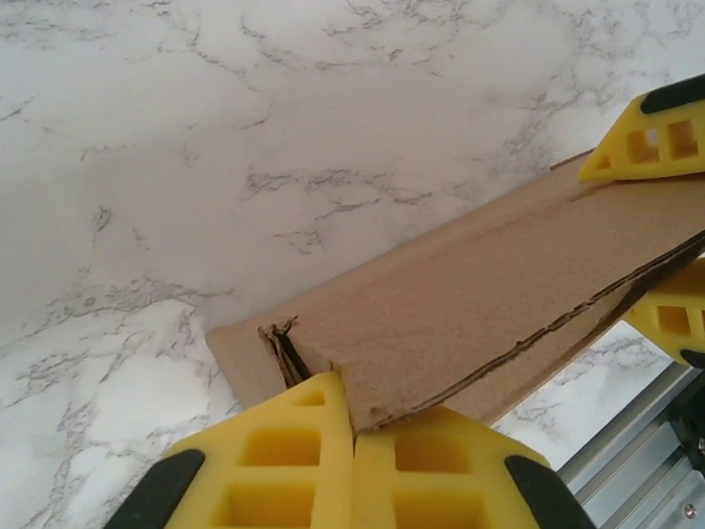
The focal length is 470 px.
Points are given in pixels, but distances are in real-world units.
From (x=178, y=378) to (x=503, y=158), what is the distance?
27.0 centimetres

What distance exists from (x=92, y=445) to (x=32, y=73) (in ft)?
0.66

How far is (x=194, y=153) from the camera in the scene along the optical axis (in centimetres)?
27.3

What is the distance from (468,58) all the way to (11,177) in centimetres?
31.4

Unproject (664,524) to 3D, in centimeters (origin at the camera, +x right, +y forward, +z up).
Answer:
(22.6, 33.9, -18.8)

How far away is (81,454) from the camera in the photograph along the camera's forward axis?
0.747ft

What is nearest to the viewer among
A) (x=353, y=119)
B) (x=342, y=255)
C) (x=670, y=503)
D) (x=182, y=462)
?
(x=182, y=462)

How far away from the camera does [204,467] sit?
6.1 cm

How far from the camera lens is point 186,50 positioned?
0.28m

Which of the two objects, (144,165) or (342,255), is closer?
(144,165)

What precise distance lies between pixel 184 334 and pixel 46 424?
2.96 inches

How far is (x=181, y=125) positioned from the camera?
0.27 m

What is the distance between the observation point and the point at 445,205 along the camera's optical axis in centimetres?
32.7

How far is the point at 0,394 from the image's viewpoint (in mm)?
221

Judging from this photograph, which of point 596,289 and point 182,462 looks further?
point 596,289

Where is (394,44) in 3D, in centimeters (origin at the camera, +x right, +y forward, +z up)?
(3.1, 33.7, 16.0)

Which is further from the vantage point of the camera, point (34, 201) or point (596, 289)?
point (34, 201)

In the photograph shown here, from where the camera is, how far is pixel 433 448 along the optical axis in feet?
0.23

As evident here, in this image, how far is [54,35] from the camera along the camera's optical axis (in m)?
0.26

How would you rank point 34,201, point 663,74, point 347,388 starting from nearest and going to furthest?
point 347,388, point 34,201, point 663,74

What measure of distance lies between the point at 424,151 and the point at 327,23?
0.364 ft

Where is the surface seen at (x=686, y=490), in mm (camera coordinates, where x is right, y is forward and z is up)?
(253, 355, -171)
